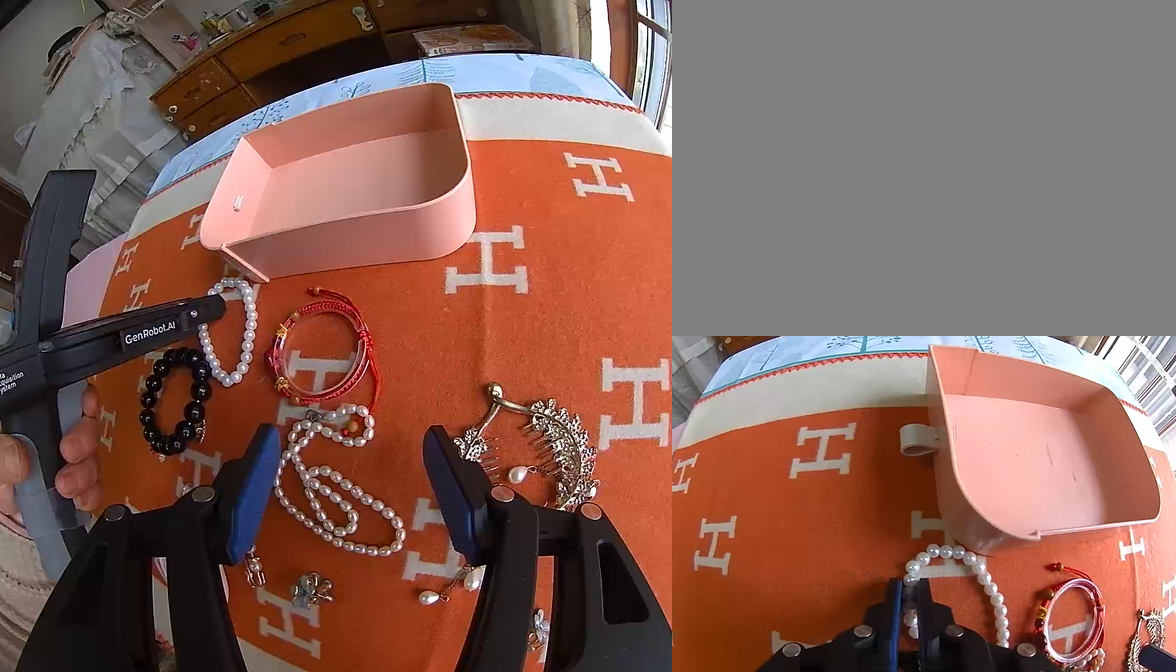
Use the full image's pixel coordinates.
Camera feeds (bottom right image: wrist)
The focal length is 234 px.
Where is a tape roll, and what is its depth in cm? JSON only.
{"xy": [916, 441], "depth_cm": 12.0}
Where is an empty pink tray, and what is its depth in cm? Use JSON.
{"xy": [1049, 465], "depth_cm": 15.0}
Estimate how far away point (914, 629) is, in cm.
11.8
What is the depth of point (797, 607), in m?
0.123
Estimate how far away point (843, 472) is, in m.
0.147
